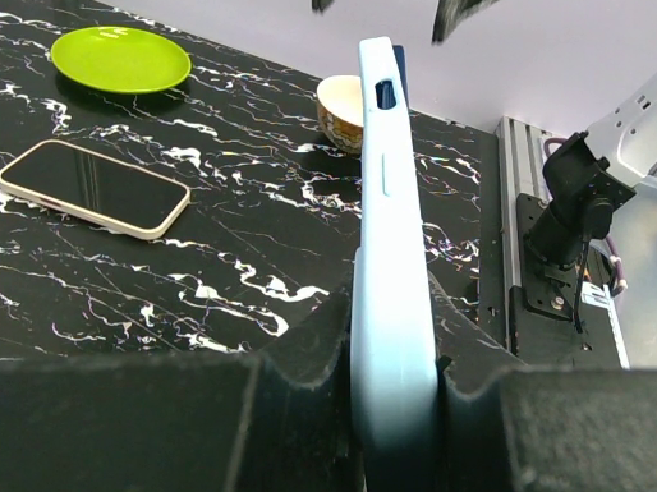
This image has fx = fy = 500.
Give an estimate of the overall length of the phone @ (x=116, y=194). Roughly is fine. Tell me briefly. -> Roughly 16 centimeters.
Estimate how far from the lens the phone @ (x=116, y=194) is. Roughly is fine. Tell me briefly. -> Roughly 46 centimeters from the viewpoint.
